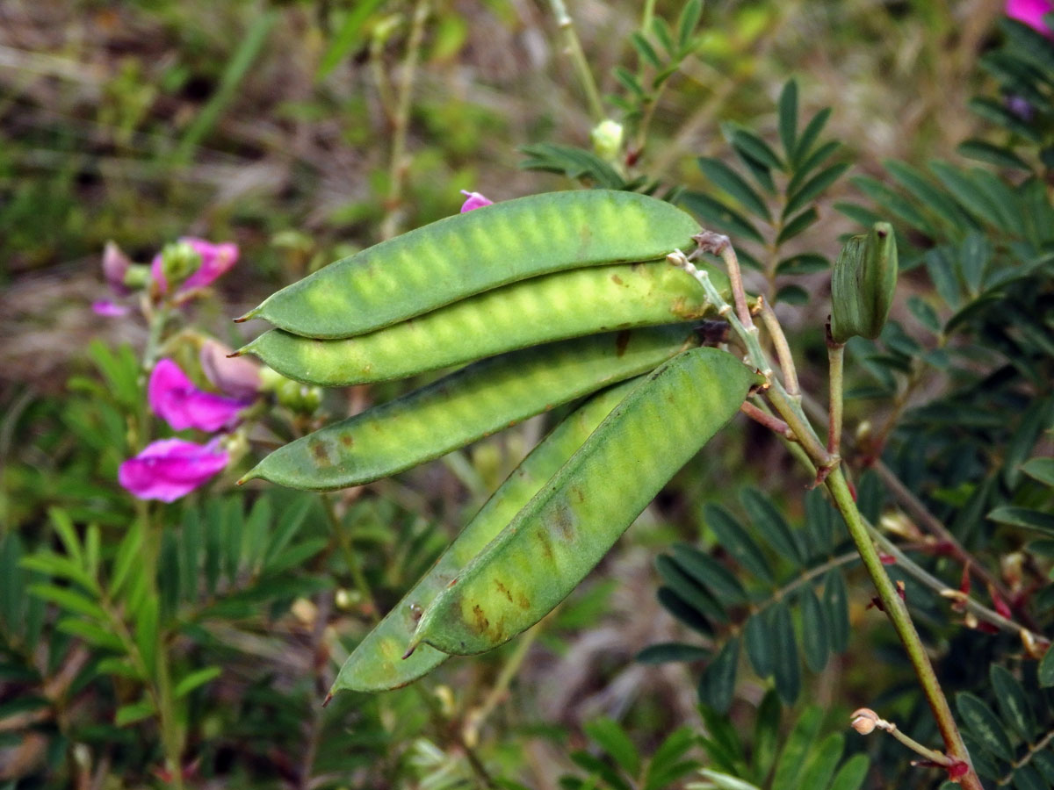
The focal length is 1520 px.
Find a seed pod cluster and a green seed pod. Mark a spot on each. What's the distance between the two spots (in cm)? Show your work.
Seed pod cluster: at (520, 367), depth ≈ 16.5 cm
Green seed pod: at (494, 325), depth ≈ 16.0 cm
Offset across the image ≈ 0.5 cm
Depth offset = 16.5 − 16.0 = 0.5 cm
Straight-line distance = √(offset across the image² + depth offset²) = √(0.5² + 0.5²) = 0.7 cm
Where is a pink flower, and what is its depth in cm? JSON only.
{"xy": [170, 469], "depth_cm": 19.8}
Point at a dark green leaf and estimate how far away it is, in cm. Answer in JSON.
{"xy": [785, 655], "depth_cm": 19.9}
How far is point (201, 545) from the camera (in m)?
0.224
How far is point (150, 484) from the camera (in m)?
0.199
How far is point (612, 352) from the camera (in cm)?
16.4
